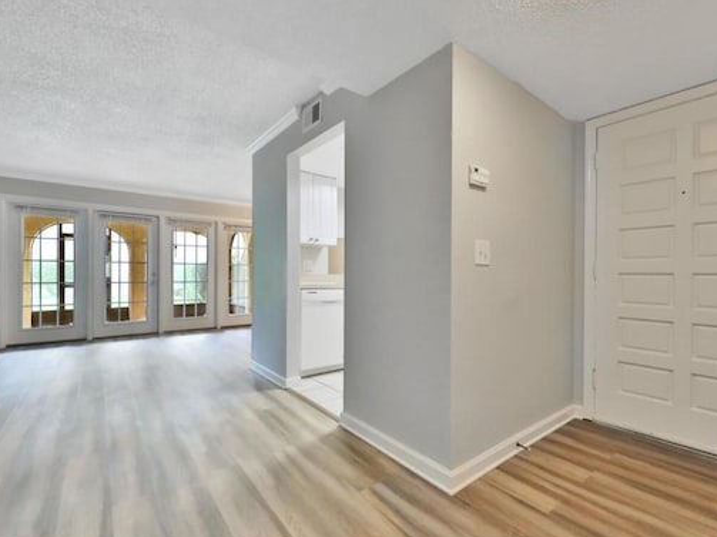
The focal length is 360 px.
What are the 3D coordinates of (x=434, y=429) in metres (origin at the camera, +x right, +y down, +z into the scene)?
(0.38, 0.80, 1.73)

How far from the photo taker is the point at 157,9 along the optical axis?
1571 millimetres

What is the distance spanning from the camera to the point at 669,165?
2065 mm

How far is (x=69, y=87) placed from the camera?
277 centimetres

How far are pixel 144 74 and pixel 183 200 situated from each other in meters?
4.29

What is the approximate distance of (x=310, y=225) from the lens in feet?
13.2

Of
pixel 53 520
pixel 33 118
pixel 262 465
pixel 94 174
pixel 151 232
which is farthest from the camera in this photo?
pixel 151 232

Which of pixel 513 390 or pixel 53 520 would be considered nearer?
pixel 53 520

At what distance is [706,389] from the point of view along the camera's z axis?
6.24 feet

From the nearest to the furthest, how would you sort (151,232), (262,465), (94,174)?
(262,465) → (94,174) → (151,232)

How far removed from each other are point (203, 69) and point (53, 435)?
247 centimetres

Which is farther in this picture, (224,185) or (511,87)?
(224,185)

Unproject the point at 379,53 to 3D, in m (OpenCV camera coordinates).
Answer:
(0.12, -1.06, 1.81)

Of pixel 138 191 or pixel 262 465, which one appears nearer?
pixel 262 465

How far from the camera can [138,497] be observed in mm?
1644

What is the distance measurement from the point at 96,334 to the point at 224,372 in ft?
10.7

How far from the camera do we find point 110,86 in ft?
8.92

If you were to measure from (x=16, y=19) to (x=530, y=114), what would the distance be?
285cm

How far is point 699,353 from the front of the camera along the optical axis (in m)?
1.93

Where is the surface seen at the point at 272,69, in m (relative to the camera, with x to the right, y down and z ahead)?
(-0.55, -1.31, 2.45)

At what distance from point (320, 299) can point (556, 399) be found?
2154 mm

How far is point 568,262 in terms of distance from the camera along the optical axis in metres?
2.44

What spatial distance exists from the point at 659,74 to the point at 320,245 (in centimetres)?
327
